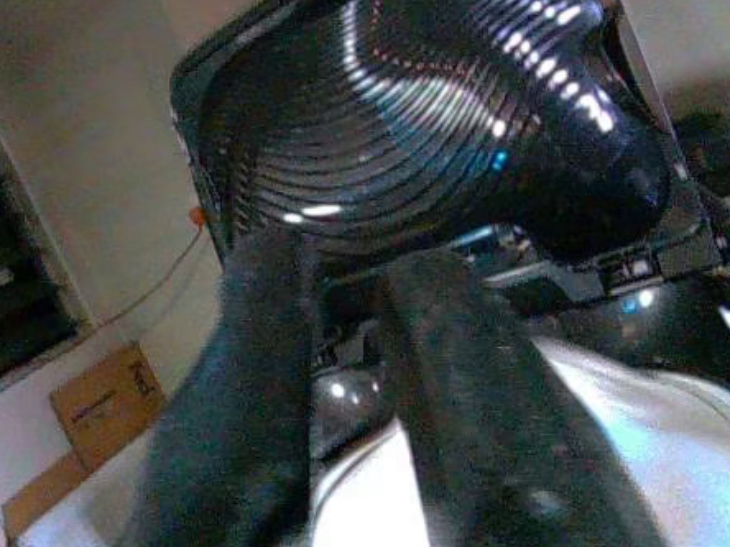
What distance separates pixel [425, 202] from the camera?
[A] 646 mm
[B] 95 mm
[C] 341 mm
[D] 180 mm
[A]

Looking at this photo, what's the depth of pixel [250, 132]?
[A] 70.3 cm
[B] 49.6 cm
[A]

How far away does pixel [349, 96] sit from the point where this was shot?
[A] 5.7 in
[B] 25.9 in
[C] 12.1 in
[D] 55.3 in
[B]

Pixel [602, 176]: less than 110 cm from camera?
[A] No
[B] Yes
[B]

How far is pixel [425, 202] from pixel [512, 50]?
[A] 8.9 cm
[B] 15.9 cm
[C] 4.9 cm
[B]

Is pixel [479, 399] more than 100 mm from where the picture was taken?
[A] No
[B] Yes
[A]

